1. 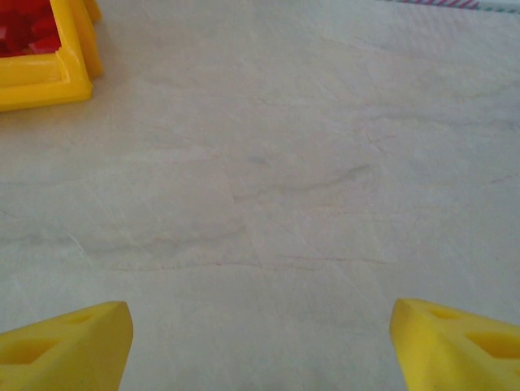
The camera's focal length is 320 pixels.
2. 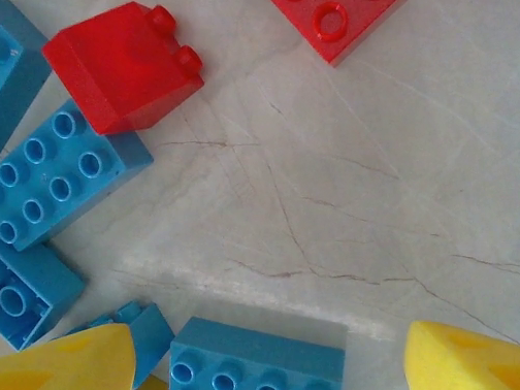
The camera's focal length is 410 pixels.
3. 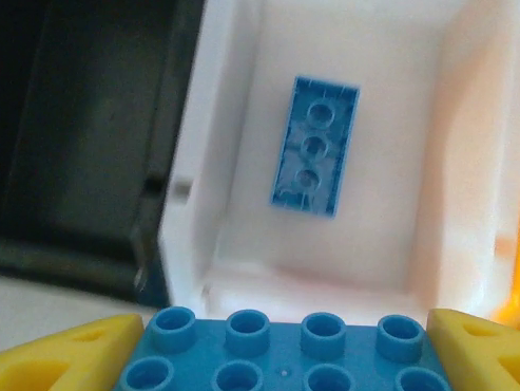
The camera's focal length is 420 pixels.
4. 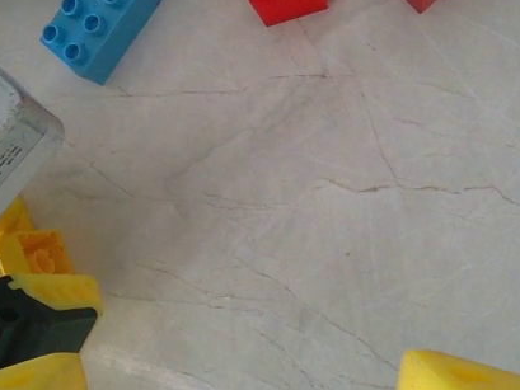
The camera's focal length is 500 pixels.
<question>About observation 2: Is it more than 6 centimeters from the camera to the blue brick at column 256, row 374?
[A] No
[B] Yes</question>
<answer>[B] Yes</answer>
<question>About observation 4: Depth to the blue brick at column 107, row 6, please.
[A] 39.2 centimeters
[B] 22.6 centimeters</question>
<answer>[B] 22.6 centimeters</answer>
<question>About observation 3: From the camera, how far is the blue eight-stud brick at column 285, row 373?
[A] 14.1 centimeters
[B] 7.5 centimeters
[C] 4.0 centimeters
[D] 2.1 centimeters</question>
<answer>[B] 7.5 centimeters</answer>
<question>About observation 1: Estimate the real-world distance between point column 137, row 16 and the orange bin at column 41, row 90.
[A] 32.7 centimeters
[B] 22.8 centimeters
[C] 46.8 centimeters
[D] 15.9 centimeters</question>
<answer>[D] 15.9 centimeters</answer>
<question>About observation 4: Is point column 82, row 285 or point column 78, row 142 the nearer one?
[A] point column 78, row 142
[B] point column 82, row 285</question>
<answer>[B] point column 82, row 285</answer>
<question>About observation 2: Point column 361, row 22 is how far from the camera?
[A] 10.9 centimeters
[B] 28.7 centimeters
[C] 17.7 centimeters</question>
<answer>[A] 10.9 centimeters</answer>
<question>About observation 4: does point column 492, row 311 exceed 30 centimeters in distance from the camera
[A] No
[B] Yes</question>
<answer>[A] No</answer>
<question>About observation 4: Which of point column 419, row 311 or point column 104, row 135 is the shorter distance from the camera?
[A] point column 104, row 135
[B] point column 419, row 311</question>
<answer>[B] point column 419, row 311</answer>
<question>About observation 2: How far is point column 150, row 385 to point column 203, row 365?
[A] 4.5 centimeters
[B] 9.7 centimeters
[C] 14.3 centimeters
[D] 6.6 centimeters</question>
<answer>[A] 4.5 centimeters</answer>
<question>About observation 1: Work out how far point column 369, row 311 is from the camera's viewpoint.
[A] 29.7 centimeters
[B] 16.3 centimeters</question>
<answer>[B] 16.3 centimeters</answer>
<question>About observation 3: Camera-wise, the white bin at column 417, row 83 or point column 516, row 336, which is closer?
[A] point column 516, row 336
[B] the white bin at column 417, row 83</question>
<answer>[A] point column 516, row 336</answer>
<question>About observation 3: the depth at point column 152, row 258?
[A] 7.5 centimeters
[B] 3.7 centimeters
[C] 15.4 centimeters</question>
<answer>[C] 15.4 centimeters</answer>
